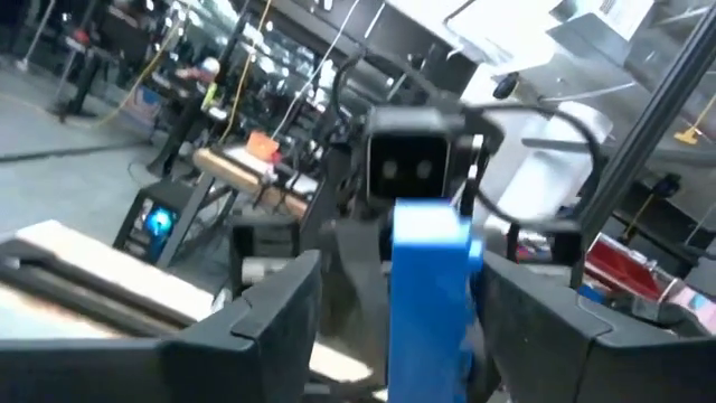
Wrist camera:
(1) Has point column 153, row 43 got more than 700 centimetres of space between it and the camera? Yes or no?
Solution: no
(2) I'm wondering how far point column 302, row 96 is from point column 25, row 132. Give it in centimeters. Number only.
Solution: 230
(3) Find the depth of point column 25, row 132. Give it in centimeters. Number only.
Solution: 271
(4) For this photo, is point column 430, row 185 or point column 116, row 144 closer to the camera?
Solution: point column 430, row 185
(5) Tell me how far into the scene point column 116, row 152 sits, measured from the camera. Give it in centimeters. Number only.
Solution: 336
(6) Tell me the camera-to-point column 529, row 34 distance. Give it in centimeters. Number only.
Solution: 314
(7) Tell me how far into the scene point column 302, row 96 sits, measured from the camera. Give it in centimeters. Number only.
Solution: 382
